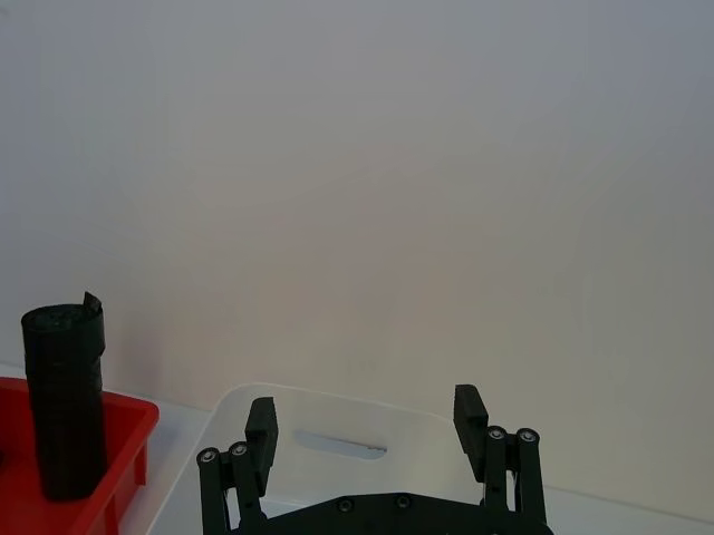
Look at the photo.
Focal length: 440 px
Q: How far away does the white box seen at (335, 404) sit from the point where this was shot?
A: The estimated depth of the white box seen at (335, 404) from the camera is 35.6 centimetres.
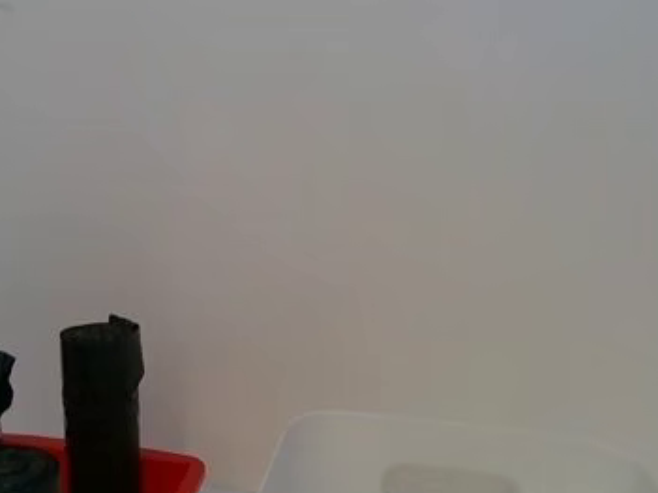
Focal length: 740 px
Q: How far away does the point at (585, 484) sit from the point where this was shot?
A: The estimated depth of the point at (585, 484) from the camera is 42.6 centimetres.
